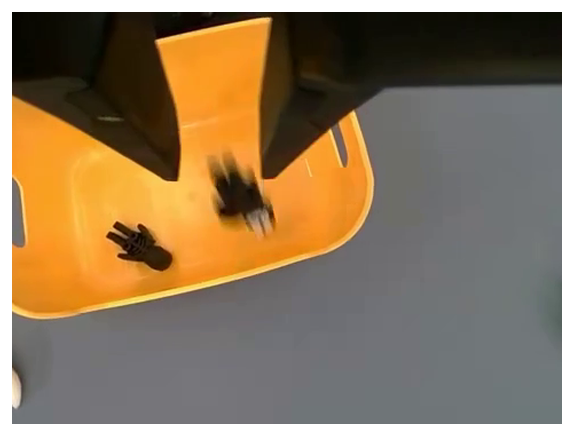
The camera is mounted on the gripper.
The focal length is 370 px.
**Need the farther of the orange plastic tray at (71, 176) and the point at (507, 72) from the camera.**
the orange plastic tray at (71, 176)

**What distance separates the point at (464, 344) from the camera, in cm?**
18.6 cm

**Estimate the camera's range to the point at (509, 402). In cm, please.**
18.0 cm

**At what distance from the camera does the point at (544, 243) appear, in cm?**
20.1 cm

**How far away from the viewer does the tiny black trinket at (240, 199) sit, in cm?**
19.2 cm

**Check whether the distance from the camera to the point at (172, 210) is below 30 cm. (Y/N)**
Y

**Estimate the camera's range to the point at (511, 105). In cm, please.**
22.1 cm

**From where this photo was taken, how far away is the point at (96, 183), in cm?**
19.5 cm

